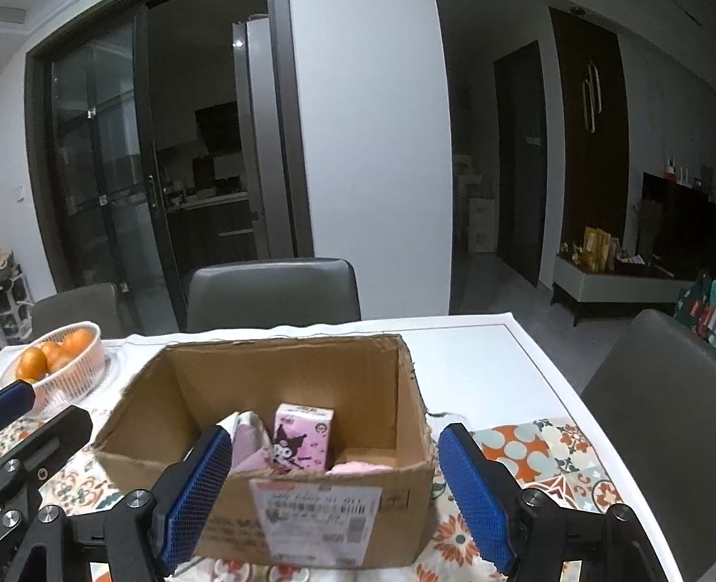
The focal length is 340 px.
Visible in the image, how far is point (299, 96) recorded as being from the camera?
1178 millimetres

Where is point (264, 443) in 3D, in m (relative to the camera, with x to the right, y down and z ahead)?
(-0.086, 0.140, 0.286)

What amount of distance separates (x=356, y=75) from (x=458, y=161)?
98.41 inches

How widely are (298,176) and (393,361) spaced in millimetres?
1177

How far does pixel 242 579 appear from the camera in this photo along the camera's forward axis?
0.202 metres

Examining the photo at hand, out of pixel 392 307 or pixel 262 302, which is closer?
pixel 262 302

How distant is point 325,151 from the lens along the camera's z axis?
4.154 feet

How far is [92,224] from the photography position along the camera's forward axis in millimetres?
1424

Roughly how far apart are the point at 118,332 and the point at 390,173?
110.0 centimetres

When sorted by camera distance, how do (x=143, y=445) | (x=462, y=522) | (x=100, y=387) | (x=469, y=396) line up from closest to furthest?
(x=143, y=445) → (x=462, y=522) → (x=469, y=396) → (x=100, y=387)

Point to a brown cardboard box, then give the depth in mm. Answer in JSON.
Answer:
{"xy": [329, 531], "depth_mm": 181}

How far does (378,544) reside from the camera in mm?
191

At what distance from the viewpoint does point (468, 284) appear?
2.736 m

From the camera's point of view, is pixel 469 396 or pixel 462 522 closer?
pixel 462 522

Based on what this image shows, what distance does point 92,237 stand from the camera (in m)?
1.453

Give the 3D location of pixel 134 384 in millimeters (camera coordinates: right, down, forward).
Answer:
(-189, 74, 236)

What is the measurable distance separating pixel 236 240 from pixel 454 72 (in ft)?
9.363

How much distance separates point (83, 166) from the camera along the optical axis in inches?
51.11
